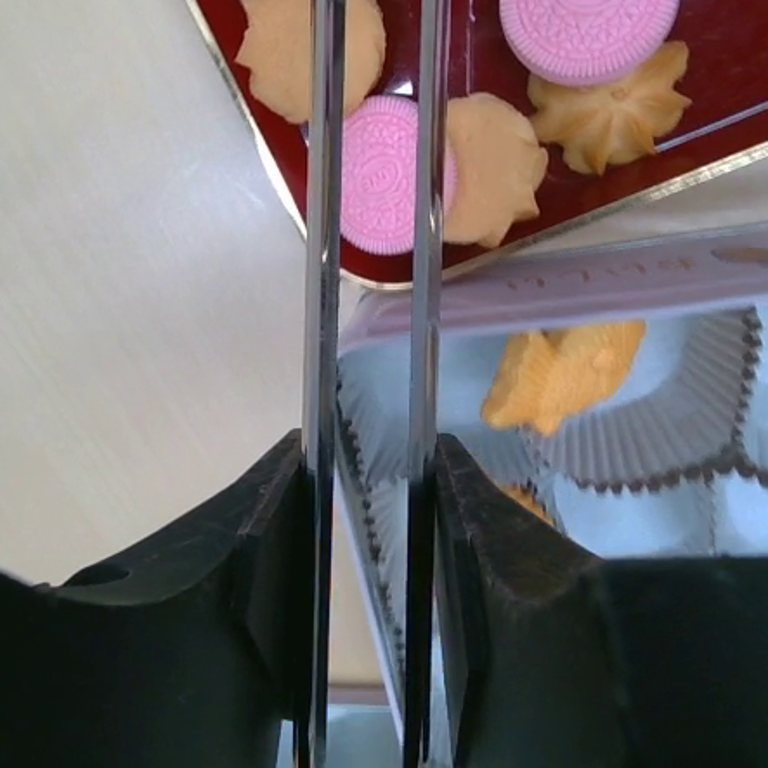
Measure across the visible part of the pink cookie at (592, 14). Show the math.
True size ≈ 4.4 cm
Endpoints: (501, 14), (675, 14)
Size in the image = 675 − 501 = 174 px
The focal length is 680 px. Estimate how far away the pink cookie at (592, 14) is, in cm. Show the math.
Distance = focal length × true size ÷ size in the image = 680 × 4.4 ÷ 174 = 17.2 cm
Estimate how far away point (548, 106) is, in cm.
18.9
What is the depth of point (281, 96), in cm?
18.9
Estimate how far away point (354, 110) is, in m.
0.192
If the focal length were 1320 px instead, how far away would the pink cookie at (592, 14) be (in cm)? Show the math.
Distance = focal length × true size ÷ size in the image = 1320 × 4.4 ÷ 174 = 33.4 cm
